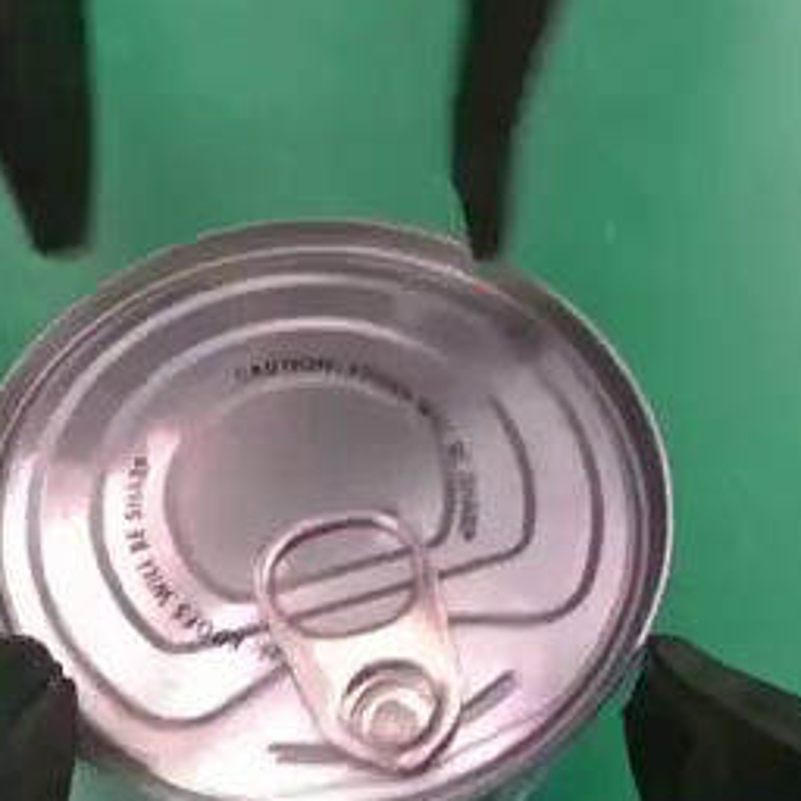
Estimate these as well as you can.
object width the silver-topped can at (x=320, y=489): 0.080 metres.
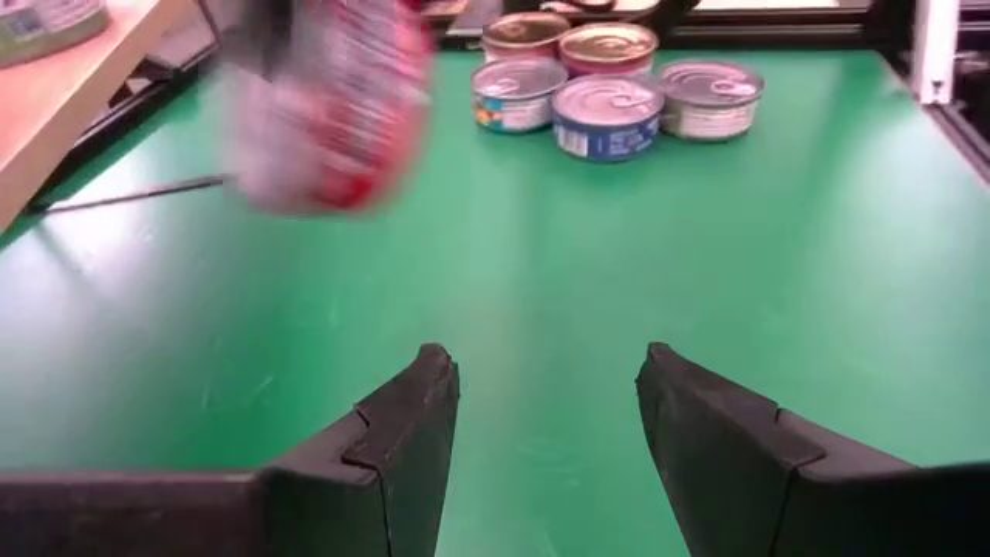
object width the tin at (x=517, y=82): 0.065 metres.
